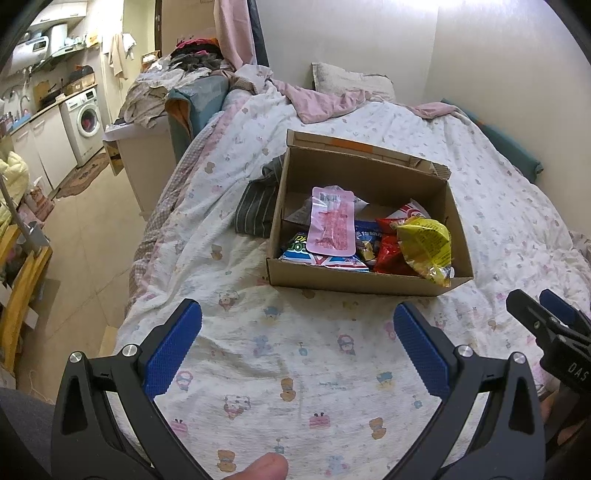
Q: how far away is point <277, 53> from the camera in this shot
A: Around 1213 millimeters.
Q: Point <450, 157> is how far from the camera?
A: It's 740 millimeters away.
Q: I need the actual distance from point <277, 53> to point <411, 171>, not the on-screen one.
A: The distance is about 1513 millimeters.
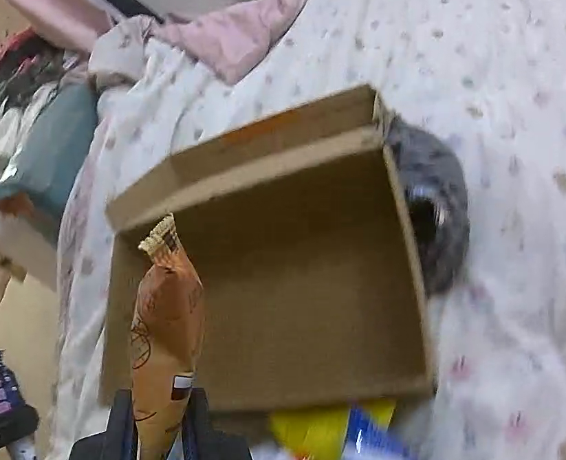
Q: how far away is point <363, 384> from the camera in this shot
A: Around 338 millimeters.
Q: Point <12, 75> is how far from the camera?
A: It's 932 millimeters away.
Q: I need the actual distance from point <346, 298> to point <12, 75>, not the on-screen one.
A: The distance is about 1063 millimeters.
